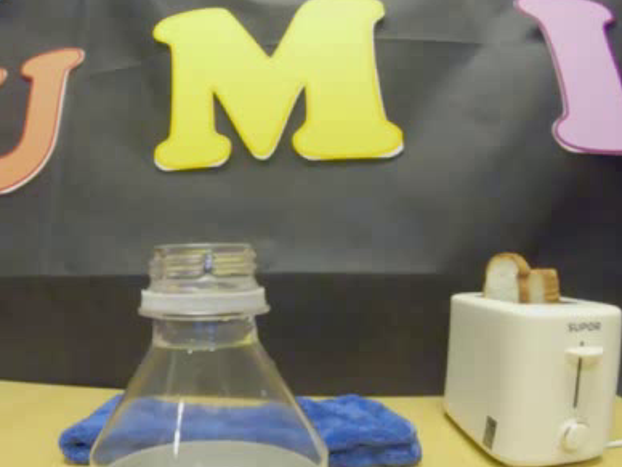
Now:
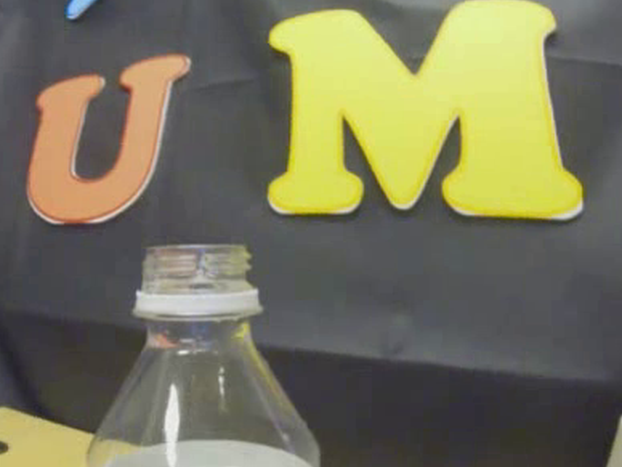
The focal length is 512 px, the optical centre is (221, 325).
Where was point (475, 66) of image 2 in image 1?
[318, 48]
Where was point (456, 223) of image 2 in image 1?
[304, 167]
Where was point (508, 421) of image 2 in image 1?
[363, 312]
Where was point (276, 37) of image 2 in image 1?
[159, 31]
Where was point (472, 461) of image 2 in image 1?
[340, 349]
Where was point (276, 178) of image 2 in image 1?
[160, 144]
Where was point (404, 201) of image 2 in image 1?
[264, 153]
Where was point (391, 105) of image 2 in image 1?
[252, 81]
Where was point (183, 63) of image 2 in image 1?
[78, 55]
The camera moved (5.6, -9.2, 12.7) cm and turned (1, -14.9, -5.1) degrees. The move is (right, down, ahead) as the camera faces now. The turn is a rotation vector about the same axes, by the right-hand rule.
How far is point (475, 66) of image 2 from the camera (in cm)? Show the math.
Match in image 1: (318, 48)
Lens distortion: too large to triangulate
Depth by eye ≈ 44.1 cm
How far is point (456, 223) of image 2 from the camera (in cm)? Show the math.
Match in image 1: (304, 167)
Lens distortion: too large to triangulate
Depth by eye ≈ 46.4 cm
